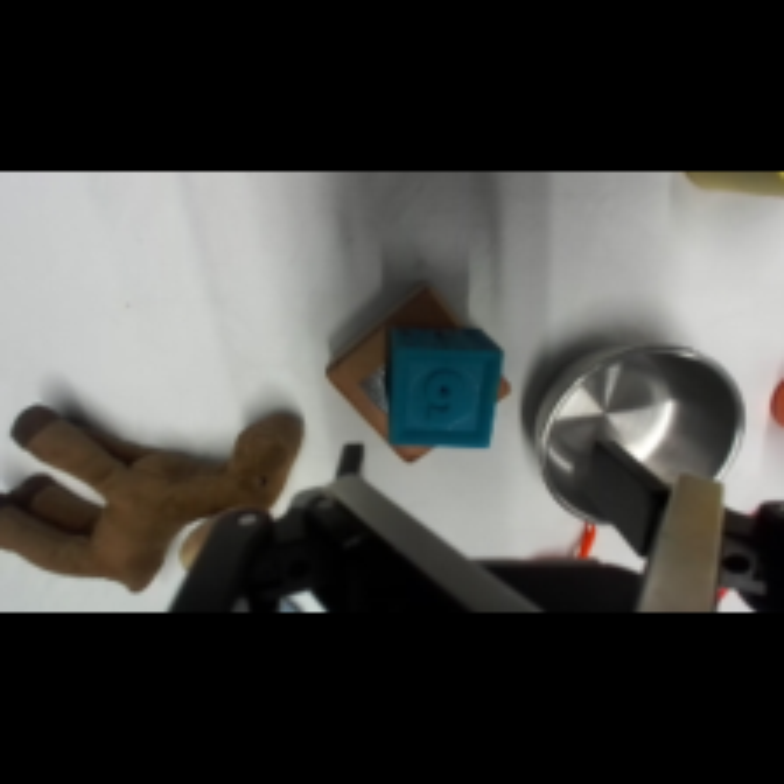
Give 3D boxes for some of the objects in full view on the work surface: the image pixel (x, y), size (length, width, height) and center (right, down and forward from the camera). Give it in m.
- stainless steel bowl: [677, 411]; [0.126, 0.121, 0.049]; [0.162, 0.021, 0.298] m

